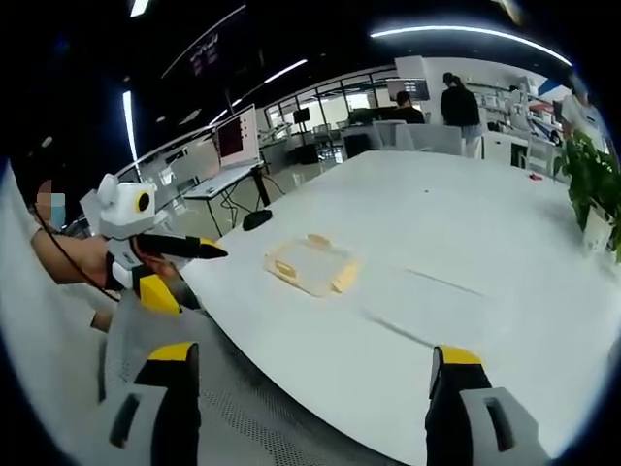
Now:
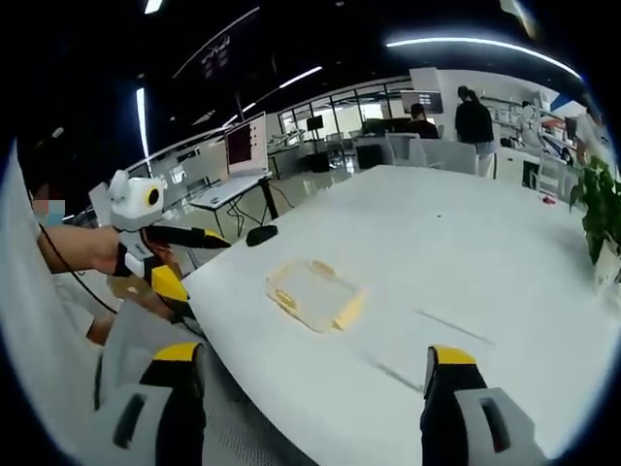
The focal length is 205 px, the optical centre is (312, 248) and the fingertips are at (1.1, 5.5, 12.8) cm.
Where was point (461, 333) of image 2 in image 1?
[456, 289]
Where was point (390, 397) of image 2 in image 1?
[391, 348]
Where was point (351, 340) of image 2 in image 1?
[350, 300]
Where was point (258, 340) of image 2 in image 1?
[260, 309]
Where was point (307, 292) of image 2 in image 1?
[305, 263]
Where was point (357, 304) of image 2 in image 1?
[354, 269]
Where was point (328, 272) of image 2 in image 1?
[324, 243]
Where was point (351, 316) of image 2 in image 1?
[349, 279]
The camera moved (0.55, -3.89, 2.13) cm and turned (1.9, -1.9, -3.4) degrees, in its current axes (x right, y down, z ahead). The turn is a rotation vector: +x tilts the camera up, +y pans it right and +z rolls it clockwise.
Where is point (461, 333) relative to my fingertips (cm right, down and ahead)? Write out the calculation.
Same point in image 1: (456, 289)
Lens distortion: too large to triangulate
Depth by eye ≈ 21.3 cm
Right of the camera ≈ 21.0 cm
Down from the camera ≈ 12.0 cm
Offset = (right, down, depth) - fingertips = (21.0, 12.0, 21.3) - (1.1, 5.5, 12.8) = (19.9, 6.5, 8.5) cm
Between the fingers? no
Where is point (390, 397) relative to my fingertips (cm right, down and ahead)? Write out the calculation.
Same point in image 1: (391, 348)
Lens distortion: too large to triangulate
Depth by eye ≈ 17.8 cm
Right of the camera ≈ 9.1 cm
Down from the camera ≈ 17.3 cm
Offset = (right, down, depth) - fingertips = (9.1, 17.3, 17.8) - (1.1, 5.5, 12.8) = (8.0, 11.8, 5.0) cm
Between the fingers? no
